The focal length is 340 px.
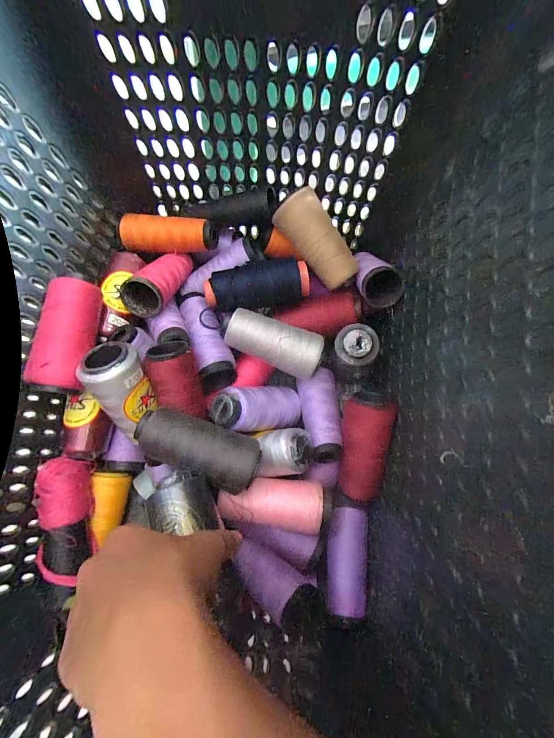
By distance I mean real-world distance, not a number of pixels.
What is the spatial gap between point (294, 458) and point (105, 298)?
0.844 ft

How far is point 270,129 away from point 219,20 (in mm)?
91

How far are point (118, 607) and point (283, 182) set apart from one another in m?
0.41

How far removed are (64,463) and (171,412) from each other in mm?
120

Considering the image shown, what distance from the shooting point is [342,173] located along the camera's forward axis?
1.203 feet

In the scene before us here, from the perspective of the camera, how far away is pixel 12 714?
9.11 inches

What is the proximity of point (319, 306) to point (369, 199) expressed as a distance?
133 millimetres

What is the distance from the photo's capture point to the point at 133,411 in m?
0.32

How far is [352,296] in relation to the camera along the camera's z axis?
392 millimetres

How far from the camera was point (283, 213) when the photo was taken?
1.206ft

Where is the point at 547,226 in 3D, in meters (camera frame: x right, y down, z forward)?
(0.210, -0.111, 0.264)

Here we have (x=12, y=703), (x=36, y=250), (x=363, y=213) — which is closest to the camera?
(x=12, y=703)

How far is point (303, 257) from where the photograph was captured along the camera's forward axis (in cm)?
38.8

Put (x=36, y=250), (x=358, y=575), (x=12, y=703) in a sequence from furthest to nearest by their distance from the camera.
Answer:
(x=358, y=575)
(x=36, y=250)
(x=12, y=703)

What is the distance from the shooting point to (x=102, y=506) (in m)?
0.36

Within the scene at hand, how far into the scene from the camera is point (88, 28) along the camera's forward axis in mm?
260

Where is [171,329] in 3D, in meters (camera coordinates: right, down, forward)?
(-0.109, -0.041, 0.351)

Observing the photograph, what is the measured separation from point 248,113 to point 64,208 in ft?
0.65

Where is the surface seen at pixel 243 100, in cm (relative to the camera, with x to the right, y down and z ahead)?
(-3.1, -24.7, 31.2)

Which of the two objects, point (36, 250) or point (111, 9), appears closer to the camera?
point (111, 9)

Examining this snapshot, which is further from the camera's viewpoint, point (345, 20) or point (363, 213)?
point (363, 213)

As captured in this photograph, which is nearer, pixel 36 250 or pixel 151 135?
pixel 36 250

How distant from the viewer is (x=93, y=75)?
28.8cm
